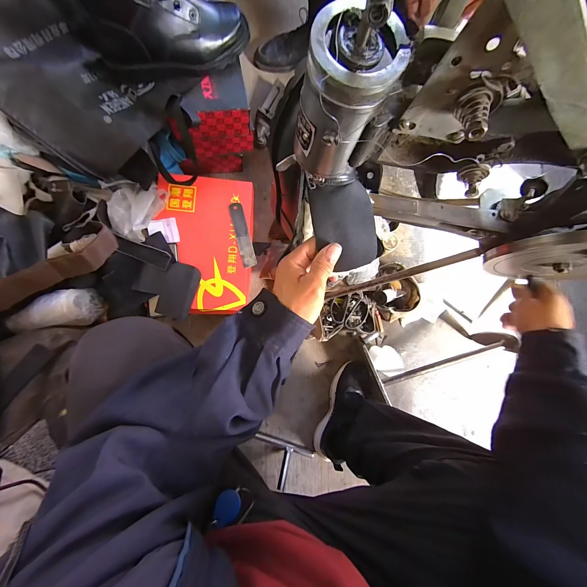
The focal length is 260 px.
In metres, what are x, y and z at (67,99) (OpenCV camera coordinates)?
(-0.374, -0.323, 0.434)

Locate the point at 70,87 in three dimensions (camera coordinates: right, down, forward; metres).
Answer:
(-0.375, -0.346, 0.440)

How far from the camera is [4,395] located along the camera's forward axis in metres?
0.410

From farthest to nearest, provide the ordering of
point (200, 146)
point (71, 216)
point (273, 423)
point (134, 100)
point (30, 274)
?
point (273, 423) > point (200, 146) > point (71, 216) > point (134, 100) > point (30, 274)

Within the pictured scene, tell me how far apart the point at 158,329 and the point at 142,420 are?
0.108m

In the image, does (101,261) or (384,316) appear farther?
(384,316)

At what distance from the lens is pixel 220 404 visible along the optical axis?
236 mm

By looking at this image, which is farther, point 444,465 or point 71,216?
point 71,216

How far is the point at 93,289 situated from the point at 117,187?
0.758 feet

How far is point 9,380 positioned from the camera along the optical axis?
41.9cm

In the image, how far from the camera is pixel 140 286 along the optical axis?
0.568 m

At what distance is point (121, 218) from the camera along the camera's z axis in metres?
0.557

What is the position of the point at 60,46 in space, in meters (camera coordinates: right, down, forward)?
(-0.398, -0.421, 0.446)

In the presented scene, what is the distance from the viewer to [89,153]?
1.558 feet

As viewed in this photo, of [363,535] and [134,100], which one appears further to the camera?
[134,100]

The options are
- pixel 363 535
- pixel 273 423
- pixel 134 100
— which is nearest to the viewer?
pixel 363 535

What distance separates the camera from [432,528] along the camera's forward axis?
32.5 cm

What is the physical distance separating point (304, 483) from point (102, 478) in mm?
621

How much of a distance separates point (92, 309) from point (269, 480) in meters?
0.591

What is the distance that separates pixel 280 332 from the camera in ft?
0.940

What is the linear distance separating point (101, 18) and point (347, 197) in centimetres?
48.0

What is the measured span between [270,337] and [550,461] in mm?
329

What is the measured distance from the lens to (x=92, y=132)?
0.459 meters
